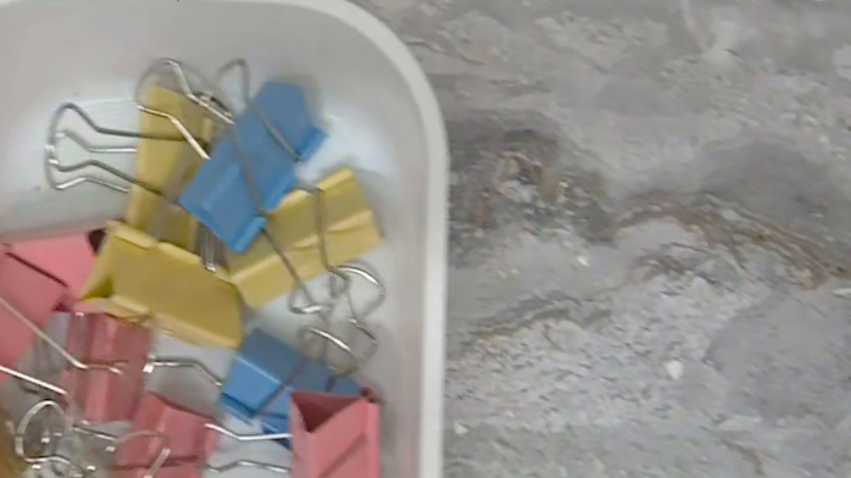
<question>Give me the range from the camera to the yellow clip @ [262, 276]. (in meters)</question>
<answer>The camera is 0.276 meters from the yellow clip @ [262, 276].</answer>
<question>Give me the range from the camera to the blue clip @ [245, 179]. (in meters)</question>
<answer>The camera is 0.276 meters from the blue clip @ [245, 179].</answer>
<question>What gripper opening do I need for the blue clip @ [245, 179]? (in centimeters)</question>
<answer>About 2.9 centimeters, judging by the image.</answer>
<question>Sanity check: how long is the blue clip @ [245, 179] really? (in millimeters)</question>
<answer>Roughly 54 millimeters.</answer>
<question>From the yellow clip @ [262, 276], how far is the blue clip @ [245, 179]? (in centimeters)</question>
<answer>~3.1 centimeters</answer>
